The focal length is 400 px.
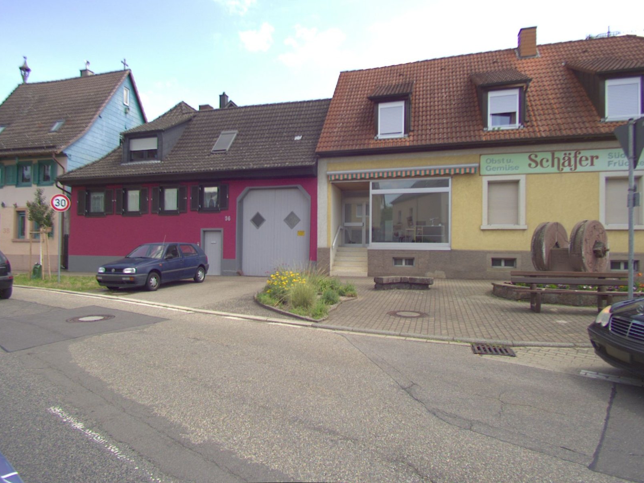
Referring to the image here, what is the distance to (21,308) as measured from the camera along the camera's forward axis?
885 centimetres

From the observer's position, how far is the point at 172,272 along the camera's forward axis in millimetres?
12368

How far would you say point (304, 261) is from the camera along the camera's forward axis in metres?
16.4

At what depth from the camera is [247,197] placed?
17054 mm

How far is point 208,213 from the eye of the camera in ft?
56.8

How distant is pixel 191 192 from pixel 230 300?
8853 mm

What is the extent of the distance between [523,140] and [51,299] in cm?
1516

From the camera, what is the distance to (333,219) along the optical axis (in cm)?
1630

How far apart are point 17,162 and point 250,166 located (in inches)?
533

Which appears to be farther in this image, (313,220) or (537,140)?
(313,220)

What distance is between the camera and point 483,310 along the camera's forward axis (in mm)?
8304

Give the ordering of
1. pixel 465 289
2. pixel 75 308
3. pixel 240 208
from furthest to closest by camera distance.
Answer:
1. pixel 240 208
2. pixel 465 289
3. pixel 75 308

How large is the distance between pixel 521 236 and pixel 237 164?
36.1ft

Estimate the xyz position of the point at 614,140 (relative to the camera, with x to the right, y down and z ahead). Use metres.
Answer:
(9.31, -3.14, 13.52)

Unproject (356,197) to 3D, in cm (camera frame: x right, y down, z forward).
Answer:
(167, -210, 1982)

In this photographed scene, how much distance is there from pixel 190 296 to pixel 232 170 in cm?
701

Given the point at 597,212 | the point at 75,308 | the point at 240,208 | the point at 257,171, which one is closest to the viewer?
the point at 75,308

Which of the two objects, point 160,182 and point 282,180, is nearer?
point 282,180

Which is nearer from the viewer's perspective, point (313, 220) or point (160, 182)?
point (313, 220)

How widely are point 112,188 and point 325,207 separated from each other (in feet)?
34.5

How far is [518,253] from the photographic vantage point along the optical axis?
1412cm

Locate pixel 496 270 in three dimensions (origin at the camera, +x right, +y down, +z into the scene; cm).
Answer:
(597, 96, 1428)

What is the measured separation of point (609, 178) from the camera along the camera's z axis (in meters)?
13.7
